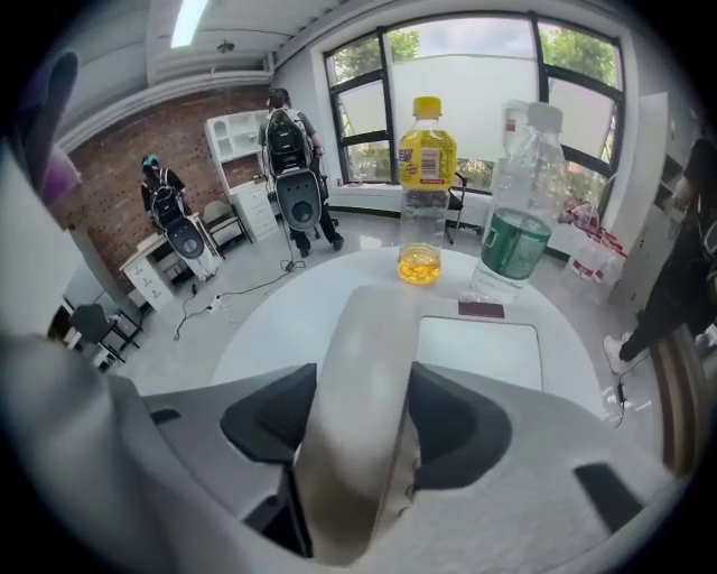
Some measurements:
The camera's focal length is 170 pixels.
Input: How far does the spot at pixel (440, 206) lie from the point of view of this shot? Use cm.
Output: Roughly 17.6 cm.
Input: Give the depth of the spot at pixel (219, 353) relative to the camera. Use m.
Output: About 0.931 m from the camera.
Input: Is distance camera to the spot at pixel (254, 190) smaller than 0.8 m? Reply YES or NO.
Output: NO
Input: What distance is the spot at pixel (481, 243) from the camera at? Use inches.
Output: Depth: 60.4 in.
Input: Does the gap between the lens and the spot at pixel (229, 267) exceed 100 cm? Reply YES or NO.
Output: YES
